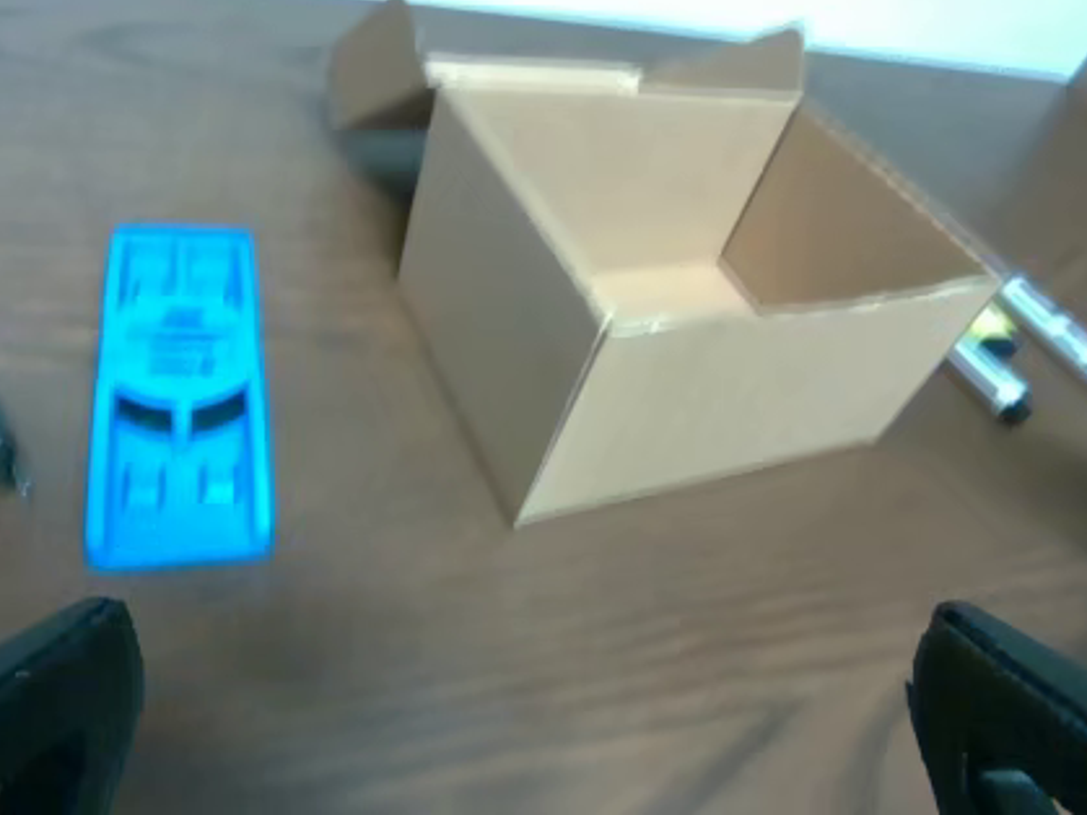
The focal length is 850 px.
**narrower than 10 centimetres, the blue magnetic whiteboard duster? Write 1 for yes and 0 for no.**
1

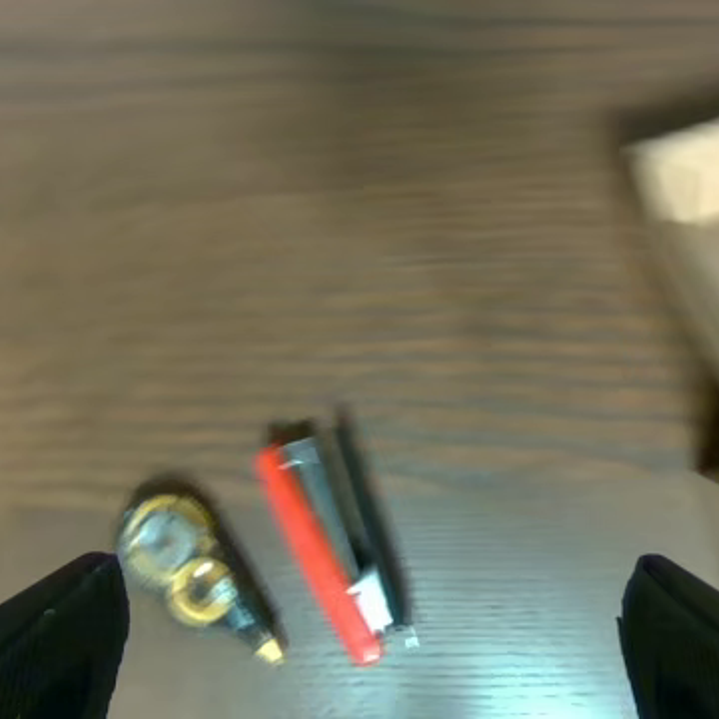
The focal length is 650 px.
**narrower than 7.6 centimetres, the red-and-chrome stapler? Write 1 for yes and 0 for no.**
1

